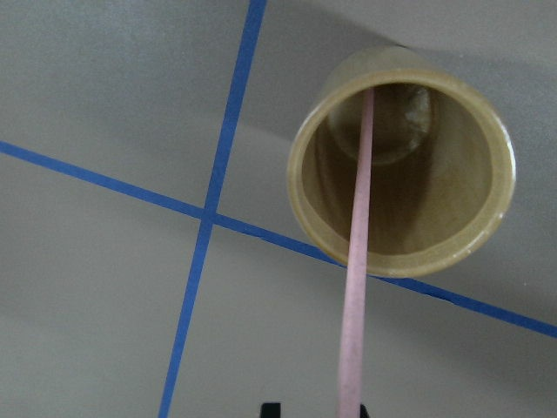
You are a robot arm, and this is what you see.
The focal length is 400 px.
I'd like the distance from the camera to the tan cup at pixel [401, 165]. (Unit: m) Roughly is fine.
0.25 metres.
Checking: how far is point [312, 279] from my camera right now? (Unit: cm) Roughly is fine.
32 centimetres.
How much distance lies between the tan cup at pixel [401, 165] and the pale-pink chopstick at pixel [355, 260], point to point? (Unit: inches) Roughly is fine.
5 inches.
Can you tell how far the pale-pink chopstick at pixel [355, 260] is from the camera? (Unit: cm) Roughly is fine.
15 centimetres.
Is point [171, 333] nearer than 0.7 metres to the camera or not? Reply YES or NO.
YES.
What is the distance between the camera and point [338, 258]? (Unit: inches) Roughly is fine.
6 inches.
